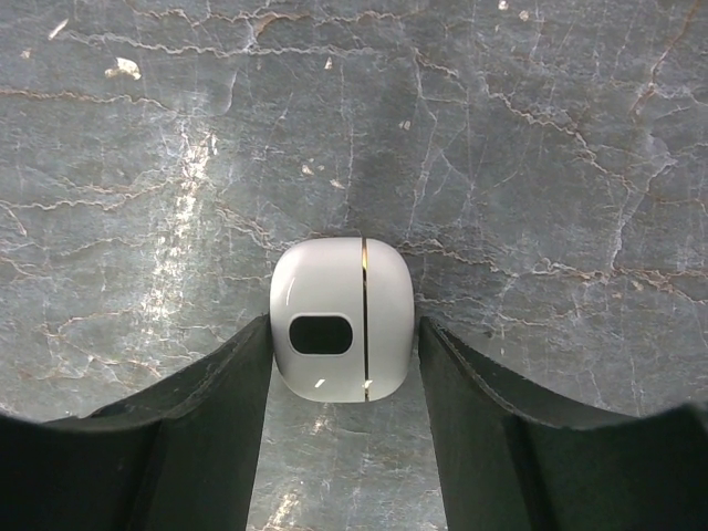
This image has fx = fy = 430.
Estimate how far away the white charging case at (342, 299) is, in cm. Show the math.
Physical size ≈ 5.3 cm
Edge pixels: (342, 238), (342, 402)
Size in pixels = 402 - 238 = 164 px
Depth = focal length · physical size / size in pixels = 430 · 5.3 / 164 = 13.9 cm
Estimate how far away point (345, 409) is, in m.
0.160
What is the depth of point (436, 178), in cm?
14.1
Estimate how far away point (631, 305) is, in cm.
15.0
